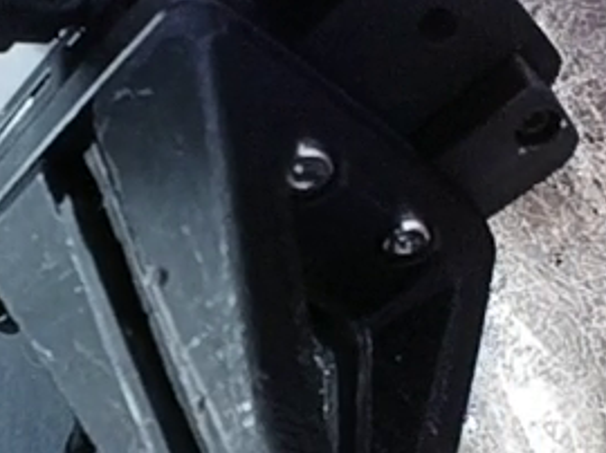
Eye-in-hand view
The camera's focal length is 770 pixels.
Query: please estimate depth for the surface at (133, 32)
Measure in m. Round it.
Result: Close to 0.09 m.
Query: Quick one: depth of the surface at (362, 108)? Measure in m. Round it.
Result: 0.11 m.
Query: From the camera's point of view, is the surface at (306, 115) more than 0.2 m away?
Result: No
